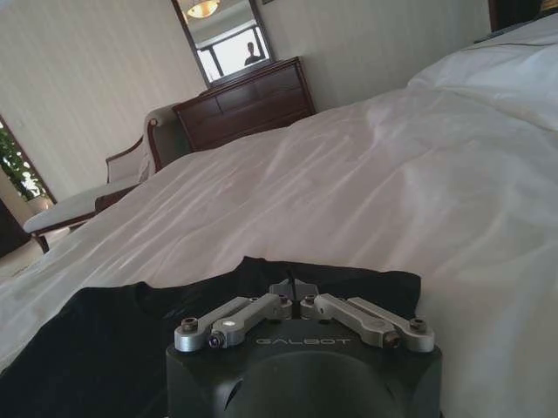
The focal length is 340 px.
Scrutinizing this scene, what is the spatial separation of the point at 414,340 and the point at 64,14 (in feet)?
13.484

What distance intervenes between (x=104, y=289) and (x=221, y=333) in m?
0.423

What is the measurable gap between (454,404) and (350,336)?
141mm

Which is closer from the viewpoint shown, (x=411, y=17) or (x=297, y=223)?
(x=297, y=223)

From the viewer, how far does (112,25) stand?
124.20 inches

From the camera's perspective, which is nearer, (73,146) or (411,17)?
(411,17)

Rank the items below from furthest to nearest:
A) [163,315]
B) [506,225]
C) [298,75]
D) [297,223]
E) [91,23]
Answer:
1. [91,23]
2. [298,75]
3. [297,223]
4. [163,315]
5. [506,225]

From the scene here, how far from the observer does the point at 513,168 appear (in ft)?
1.385

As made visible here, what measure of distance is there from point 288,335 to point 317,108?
10.802 feet

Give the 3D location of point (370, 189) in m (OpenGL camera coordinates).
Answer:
(0.146, 0.035, -0.525)

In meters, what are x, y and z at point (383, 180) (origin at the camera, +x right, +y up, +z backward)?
(0.169, 0.049, -0.533)

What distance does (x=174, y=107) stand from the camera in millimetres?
2943

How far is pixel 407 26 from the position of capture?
9.406 ft

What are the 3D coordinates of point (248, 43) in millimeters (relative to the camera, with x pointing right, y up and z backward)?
(-235, 1521, -3050)

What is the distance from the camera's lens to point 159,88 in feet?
10.964

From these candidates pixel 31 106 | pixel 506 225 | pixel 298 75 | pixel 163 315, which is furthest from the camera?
pixel 31 106

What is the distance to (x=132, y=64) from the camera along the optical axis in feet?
10.765

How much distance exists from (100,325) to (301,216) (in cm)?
30.4

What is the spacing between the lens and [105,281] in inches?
22.10

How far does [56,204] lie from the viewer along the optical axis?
3737 mm

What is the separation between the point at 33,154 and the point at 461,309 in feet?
15.152

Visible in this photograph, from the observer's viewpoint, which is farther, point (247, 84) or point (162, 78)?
point (162, 78)

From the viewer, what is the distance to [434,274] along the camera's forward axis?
0.320 m
